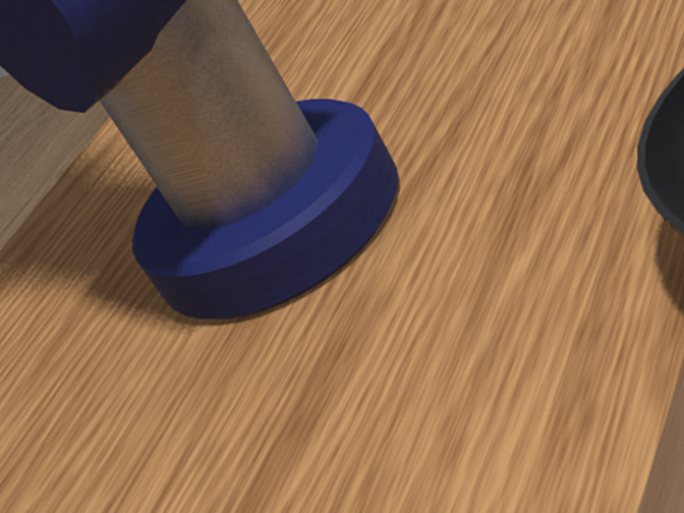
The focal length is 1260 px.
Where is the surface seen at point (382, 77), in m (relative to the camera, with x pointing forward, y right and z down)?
(0.697, 0.022, -0.099)

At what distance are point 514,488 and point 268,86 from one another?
0.23 m

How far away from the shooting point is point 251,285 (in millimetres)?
555

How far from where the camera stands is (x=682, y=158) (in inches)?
18.21

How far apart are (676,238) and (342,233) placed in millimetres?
151

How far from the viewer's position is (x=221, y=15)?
535mm

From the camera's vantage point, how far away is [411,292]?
20.72 inches

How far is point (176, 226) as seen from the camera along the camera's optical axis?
0.59 m

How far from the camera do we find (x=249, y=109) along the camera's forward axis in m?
0.55

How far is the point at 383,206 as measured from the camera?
1.884 feet

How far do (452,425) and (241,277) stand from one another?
0.14 m

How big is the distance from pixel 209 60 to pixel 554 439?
22.1 cm

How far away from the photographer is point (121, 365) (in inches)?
23.15

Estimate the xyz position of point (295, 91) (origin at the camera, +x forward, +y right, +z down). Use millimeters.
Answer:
(736, -27, -97)

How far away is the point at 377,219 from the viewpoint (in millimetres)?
570

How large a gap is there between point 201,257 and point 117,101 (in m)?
0.08

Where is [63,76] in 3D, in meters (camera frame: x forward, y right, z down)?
(0.515, -0.114, -0.073)
